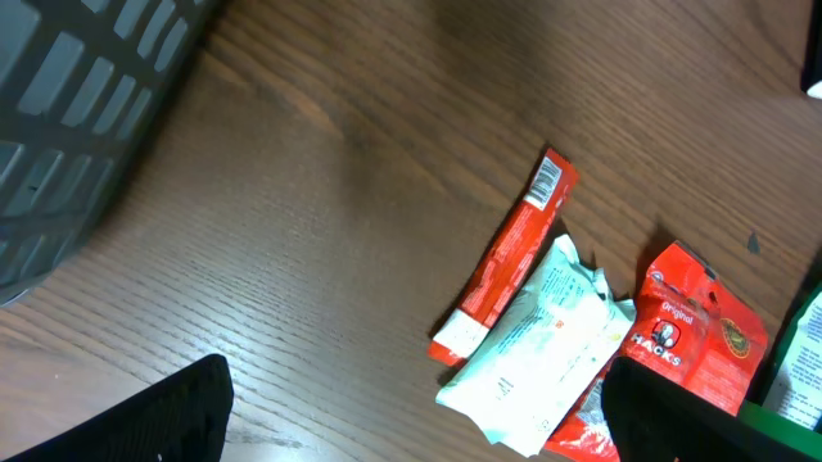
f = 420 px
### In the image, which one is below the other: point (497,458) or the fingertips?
Point (497,458) appears below the fingertips in the image.

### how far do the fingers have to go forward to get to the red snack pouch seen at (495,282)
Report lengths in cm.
Something like 15.6 centimetres.

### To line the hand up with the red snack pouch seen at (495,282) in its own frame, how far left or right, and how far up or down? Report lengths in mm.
Go 53 millimetres right and 75 millimetres down.

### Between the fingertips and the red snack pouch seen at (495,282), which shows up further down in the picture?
In the picture, the fingertips appear further down.

